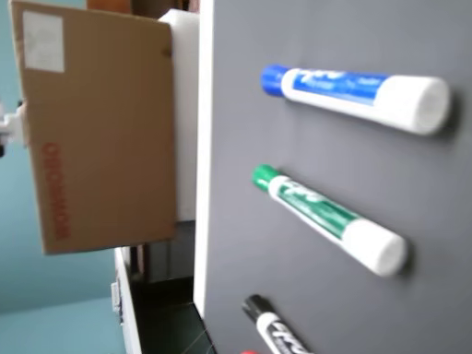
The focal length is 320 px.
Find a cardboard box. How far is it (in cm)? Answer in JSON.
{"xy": [92, 126], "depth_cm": 56.0}
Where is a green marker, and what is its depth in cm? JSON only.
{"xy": [325, 218], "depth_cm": 15.4}
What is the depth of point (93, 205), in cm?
60.0
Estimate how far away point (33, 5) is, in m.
0.48
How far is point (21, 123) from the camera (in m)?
0.53
